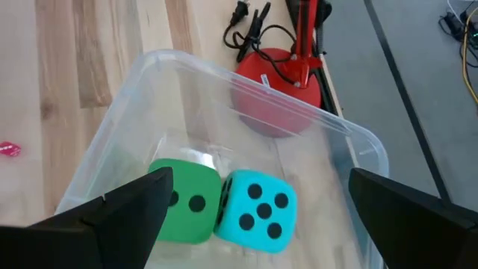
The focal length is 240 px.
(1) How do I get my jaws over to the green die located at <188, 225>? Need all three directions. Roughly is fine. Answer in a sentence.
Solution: You'd move 6 cm left, 11 cm down and 10 cm forward.
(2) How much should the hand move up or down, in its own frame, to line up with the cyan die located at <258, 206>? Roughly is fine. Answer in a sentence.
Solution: For the arm to point straight at the cyan die located at <258, 206>, its up/down shift in the gripper frame is 11 cm down.
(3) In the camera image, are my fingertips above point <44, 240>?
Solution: Yes.
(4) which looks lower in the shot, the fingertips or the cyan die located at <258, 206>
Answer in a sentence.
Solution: The cyan die located at <258, 206> is lower in the shot.
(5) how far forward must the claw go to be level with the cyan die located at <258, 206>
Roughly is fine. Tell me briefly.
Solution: Approximately 12 cm.
